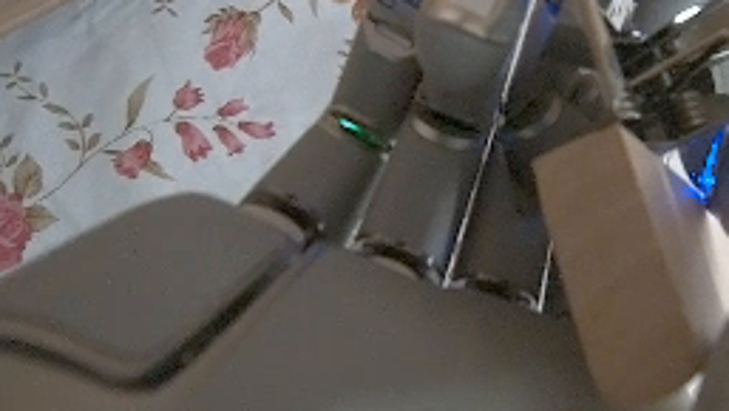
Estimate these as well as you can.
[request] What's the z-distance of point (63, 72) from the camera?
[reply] About 482 millimeters.
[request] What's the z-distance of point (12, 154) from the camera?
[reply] About 481 millimeters.
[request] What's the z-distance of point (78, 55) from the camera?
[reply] About 482 millimeters.
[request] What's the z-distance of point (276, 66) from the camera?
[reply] About 496 millimeters.
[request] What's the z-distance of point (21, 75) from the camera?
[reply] About 479 millimeters.
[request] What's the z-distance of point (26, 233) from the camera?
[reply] About 483 millimeters.
